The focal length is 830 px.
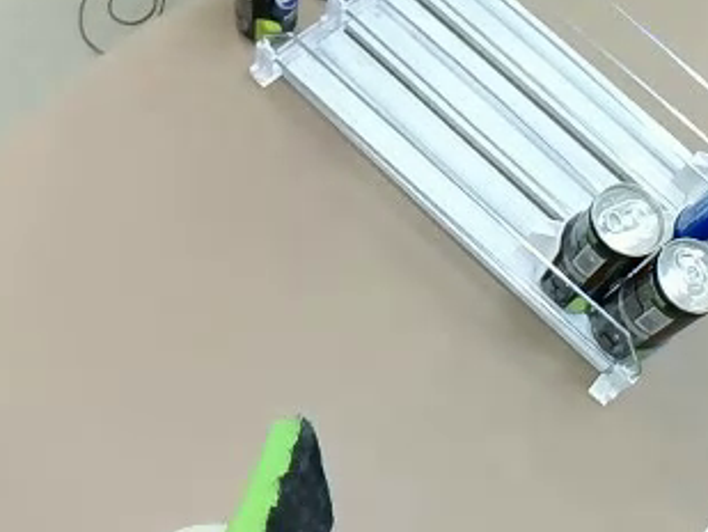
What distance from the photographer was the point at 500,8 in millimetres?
703

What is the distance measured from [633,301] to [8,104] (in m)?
1.410

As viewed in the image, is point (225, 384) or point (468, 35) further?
point (468, 35)

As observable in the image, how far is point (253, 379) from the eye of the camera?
569 mm

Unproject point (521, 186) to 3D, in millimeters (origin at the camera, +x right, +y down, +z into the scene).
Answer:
(131, -62, 641)

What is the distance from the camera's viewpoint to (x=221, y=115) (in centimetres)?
63.7

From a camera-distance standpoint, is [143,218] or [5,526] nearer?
[5,526]

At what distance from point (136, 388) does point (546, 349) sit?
29.6 cm

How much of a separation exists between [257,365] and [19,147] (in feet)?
0.821

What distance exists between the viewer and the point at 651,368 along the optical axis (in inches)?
23.88

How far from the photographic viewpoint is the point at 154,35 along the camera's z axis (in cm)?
65.5

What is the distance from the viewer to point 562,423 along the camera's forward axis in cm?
58.3

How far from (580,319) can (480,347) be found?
0.255ft

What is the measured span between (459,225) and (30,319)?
0.323m

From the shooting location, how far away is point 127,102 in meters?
0.632

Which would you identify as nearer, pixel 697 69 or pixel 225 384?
pixel 225 384

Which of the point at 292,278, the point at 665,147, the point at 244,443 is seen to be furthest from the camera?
the point at 665,147

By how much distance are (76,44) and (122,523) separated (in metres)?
1.347

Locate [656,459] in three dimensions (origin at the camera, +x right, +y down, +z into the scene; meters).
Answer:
(0.221, 0.148, 0.581)

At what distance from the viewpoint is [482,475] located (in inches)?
22.18

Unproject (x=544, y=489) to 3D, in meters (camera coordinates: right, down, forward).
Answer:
(0.131, 0.160, 0.565)

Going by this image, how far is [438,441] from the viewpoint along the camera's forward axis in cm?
56.9

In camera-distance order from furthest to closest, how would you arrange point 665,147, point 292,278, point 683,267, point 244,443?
point 665,147 → point 292,278 → point 244,443 → point 683,267
